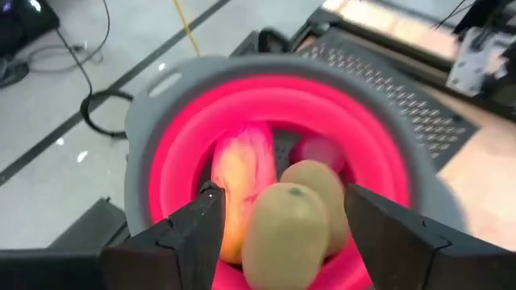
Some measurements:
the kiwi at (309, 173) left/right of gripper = right
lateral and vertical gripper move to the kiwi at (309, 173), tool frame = right: 2 centimeters, down: 2 centimeters
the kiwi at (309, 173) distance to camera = 18 centimeters
